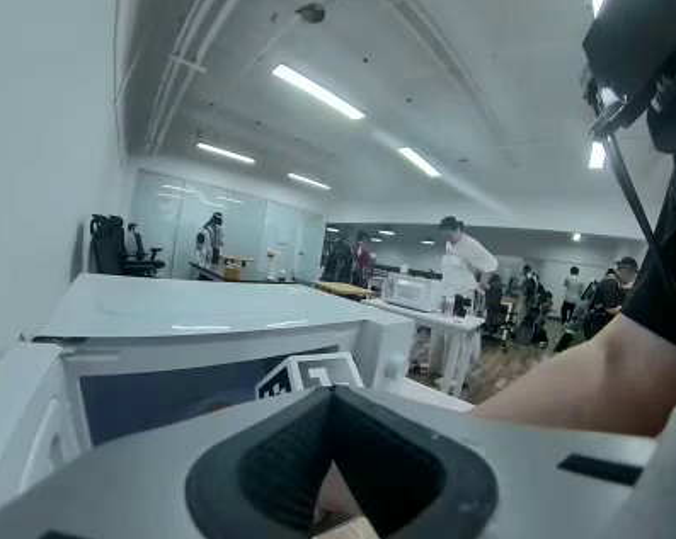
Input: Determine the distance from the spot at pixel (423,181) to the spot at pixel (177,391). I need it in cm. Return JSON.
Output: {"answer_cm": 612}
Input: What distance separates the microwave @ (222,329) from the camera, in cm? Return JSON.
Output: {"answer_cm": 22}
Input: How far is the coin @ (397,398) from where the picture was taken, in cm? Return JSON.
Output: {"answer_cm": null}
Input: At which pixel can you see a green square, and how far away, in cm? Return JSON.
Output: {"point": null, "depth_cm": null}
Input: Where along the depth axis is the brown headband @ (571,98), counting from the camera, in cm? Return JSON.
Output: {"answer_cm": null}
